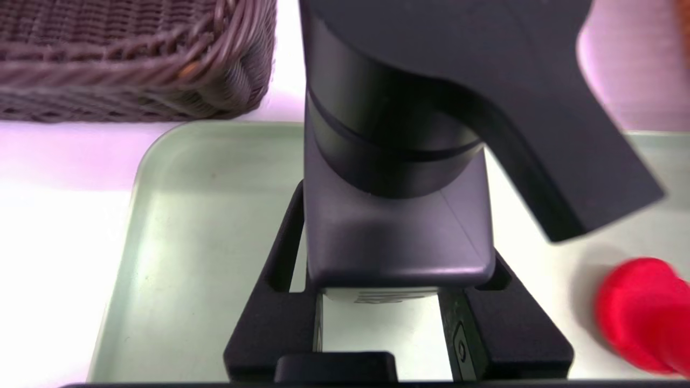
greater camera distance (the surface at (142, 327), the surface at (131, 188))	the surface at (131, 188)
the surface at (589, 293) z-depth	18.0 centimetres
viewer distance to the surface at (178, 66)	11.7 centimetres
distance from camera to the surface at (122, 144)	22.3 centimetres
